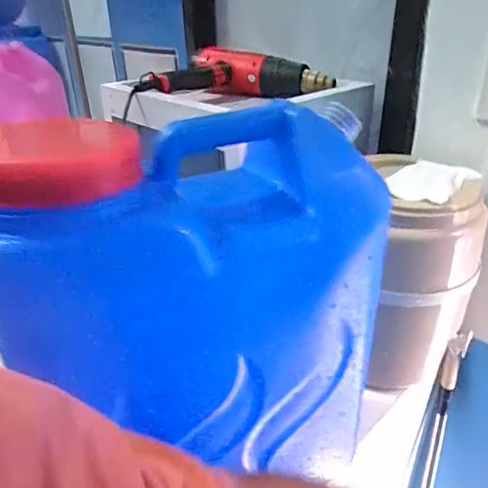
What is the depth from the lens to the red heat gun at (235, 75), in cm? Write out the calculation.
Edges: (140, 77), (335, 86)
Real size across the line of sight ≈ 33.7 cm
Size in pixels = √((335 - 140)² + (86 - 77)²) = 195 px
Focal length ≈ 460 px
Depth = focal length × real size / size in pixels = 460 × 33.7 / 195 = 79.5 cm
